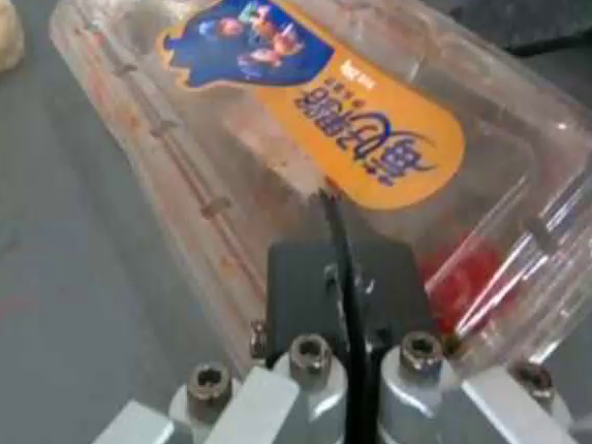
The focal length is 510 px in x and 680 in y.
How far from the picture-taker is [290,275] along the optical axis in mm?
115

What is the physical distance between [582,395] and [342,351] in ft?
0.258

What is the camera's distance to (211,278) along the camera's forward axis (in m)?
0.158

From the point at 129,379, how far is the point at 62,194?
0.253ft

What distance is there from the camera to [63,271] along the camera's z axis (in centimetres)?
16.2

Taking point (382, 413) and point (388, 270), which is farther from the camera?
point (388, 270)

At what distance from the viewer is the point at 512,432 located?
0.242ft

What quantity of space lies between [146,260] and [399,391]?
103 mm

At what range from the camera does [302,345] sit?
0.317 feet

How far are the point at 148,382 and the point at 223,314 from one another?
0.090 ft

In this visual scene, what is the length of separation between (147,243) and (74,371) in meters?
0.043

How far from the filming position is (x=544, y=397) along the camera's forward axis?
91 millimetres

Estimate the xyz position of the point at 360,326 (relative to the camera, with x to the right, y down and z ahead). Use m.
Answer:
(0.014, 0.016, 0.106)

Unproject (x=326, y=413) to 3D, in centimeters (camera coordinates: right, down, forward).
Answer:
(0.6, 2.6, 8.9)

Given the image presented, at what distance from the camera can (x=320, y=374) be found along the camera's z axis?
0.092 meters

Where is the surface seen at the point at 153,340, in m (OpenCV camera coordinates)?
(-0.042, 0.026, 0.147)

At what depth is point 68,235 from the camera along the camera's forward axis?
0.568 ft

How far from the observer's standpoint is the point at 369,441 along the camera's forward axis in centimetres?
10.3
